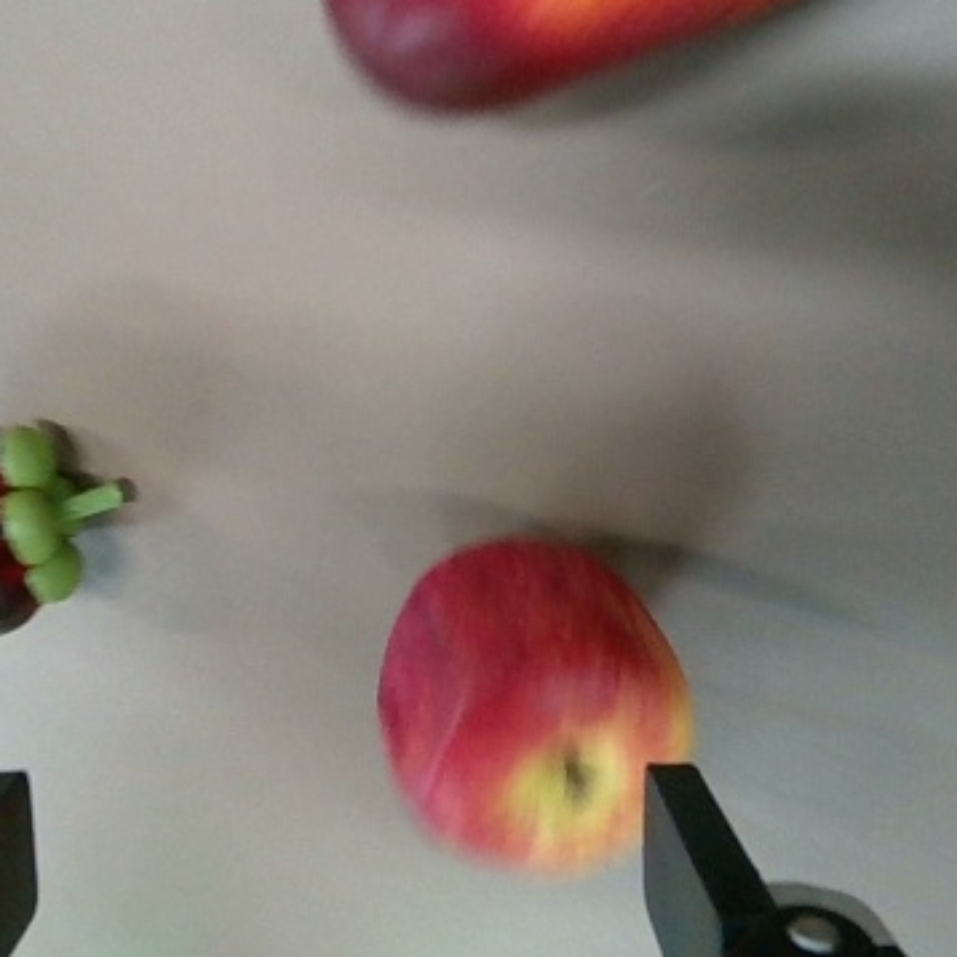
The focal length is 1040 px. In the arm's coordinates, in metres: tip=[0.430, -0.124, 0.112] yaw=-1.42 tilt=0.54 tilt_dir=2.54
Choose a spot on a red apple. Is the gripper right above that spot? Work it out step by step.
Red apple: at (535, 699)
Where the gripper would land: (541, 448)
Gap right in the picture ≈ 0.017 m
Gap up in the picture ≈ -0.024 m
Picture right, in the arm's axes = (cos(yaw), sin(yaw)) = (cos(-1.42), sin(-1.42)) = (0.150, -0.989)
Picture up, in the arm's axes = (-sin(yaw), cos(yaw)) = (0.989, 0.150)
Move = gap right × picture right + gap up × picture up = 0.017 × (0.150, -0.989) + (-0.024) × (0.989, 0.150) = (-0.021, -0.020) m
Goal = tip + move = (0.430, -0.124) + (-0.021, -0.020) = (0.409, -0.144) m
Length of the move = √((-0.021)² + (-0.020)²) = 0.029 m
Lined up (within 0.02 m)? 0.029 ≥ 0.02, so no
